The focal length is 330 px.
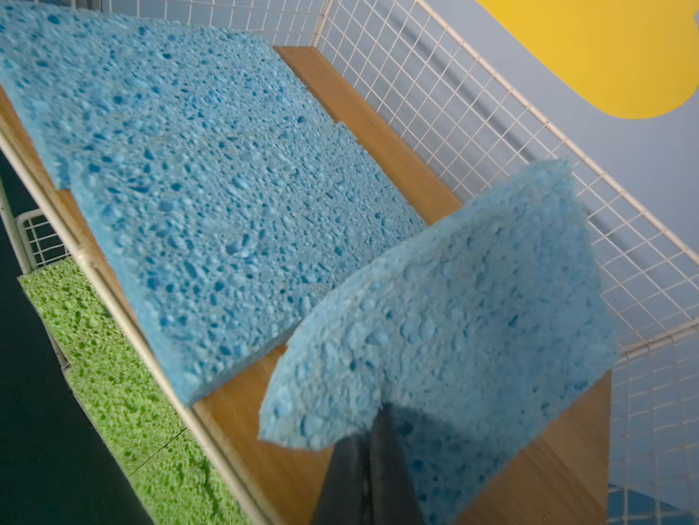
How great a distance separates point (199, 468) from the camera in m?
0.21

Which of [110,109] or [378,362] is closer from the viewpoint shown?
[378,362]

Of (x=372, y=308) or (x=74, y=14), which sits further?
(x=74, y=14)

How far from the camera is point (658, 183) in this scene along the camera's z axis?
247 millimetres

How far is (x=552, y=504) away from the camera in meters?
0.14

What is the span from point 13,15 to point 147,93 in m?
0.05

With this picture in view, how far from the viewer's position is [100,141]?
0.11m

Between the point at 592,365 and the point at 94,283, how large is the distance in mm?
166

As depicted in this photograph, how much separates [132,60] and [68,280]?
17.0cm

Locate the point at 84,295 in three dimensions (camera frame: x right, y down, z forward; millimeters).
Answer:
(-181, 20, 230)

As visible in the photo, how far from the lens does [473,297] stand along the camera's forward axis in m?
0.09

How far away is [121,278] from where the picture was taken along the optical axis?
94 millimetres

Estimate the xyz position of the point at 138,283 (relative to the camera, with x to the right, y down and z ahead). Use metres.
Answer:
(-0.056, 0.005, 0.090)

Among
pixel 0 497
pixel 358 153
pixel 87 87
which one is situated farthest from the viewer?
pixel 0 497

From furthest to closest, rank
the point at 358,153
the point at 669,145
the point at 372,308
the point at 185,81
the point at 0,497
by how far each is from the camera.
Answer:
the point at 0,497 → the point at 669,145 → the point at 358,153 → the point at 185,81 → the point at 372,308

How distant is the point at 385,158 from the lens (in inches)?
8.22

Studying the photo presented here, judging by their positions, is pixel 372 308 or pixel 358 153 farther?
pixel 358 153

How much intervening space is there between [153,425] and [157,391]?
0.02 m

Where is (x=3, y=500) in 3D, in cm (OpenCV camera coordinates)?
(-34.5, 22.1, 35.3)

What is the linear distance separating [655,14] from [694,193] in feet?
0.41

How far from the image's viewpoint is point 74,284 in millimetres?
231

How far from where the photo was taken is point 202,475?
0.681 feet

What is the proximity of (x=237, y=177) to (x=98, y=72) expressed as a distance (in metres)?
0.06
